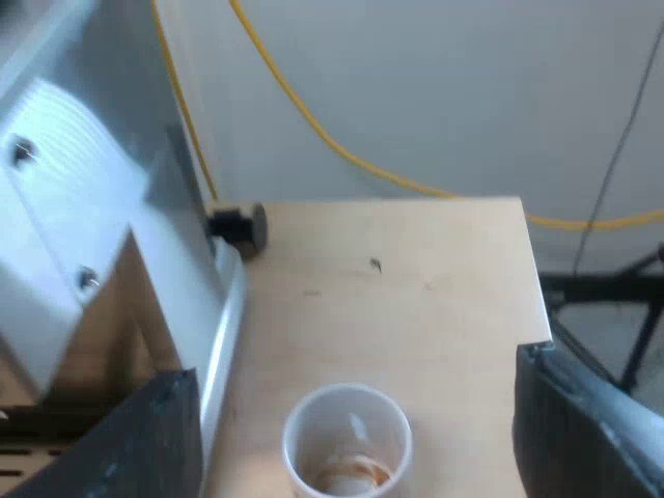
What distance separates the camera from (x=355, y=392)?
0.432 metres

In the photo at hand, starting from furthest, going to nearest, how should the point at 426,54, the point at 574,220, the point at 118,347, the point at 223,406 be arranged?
the point at 574,220 > the point at 426,54 > the point at 223,406 > the point at 118,347

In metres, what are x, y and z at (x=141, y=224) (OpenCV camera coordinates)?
(-0.116, -0.021, 0.370)

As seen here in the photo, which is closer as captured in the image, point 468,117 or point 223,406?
point 223,406

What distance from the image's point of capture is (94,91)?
318 mm

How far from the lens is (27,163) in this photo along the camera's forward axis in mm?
259

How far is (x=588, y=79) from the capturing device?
106.9cm

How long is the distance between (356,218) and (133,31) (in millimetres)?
370

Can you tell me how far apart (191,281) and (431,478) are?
231 millimetres

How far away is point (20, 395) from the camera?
26.5cm

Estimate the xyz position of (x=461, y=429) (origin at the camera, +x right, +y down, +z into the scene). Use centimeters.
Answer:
(9.6, 13.5, 50.9)

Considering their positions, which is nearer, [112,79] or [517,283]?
[112,79]

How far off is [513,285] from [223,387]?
0.960ft

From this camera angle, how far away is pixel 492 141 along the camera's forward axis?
116.6 cm

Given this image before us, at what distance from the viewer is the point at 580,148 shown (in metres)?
1.166

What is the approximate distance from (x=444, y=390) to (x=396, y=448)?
12.3 centimetres

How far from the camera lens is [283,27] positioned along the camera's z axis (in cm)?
104.4

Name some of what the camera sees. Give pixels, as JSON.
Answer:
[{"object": "measuring glass", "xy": [348, 436]}]
